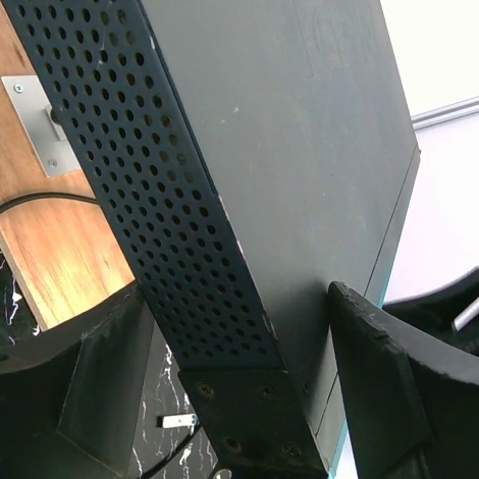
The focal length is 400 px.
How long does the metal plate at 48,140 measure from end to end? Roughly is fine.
I make the metal plate at 48,140 about 10 cm.

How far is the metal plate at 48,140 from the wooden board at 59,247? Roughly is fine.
I'd say 11 cm.

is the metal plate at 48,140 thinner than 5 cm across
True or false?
True.

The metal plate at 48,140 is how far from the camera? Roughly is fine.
About 40 cm.

